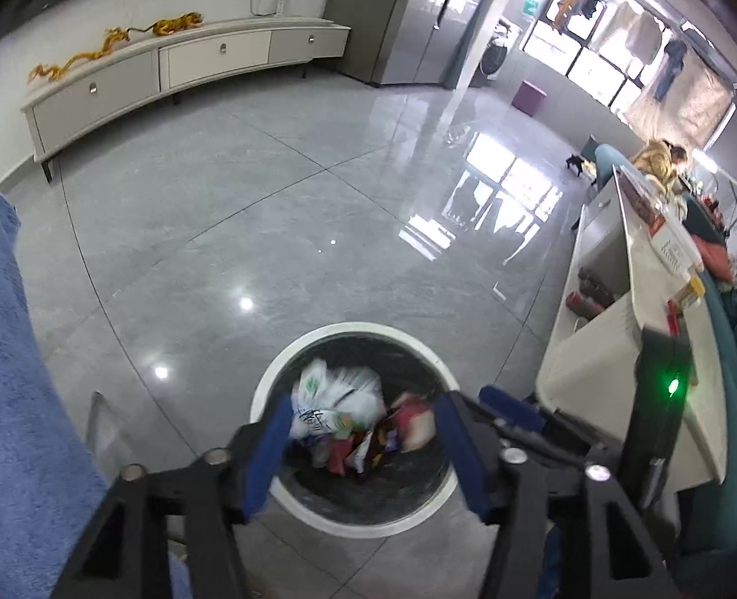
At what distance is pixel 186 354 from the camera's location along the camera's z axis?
533 millimetres

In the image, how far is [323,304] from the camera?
677 mm

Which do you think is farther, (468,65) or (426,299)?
(468,65)

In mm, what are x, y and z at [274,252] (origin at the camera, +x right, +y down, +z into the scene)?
(-231, -116, 721)

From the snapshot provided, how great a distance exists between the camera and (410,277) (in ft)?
2.574

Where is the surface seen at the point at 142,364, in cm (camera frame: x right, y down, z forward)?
(-46.4, 12.6, 49.2)

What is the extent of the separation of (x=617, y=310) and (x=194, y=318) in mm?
854

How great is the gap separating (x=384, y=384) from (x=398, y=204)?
0.669 m

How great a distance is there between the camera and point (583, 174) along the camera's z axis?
200.3 cm

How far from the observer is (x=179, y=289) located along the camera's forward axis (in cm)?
60.4

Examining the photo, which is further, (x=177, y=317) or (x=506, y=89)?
(x=506, y=89)

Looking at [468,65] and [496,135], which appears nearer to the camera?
[496,135]

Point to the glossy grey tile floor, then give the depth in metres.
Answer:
[280,219], 0.787 metres

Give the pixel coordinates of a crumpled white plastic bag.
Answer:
[334, 399]

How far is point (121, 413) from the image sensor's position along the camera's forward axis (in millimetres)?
426

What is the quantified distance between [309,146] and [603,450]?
1.172m

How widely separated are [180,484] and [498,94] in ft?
13.444

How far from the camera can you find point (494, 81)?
2.780 m

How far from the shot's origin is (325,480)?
0.396 m

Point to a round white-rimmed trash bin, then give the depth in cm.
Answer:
(355, 520), 25.8 cm
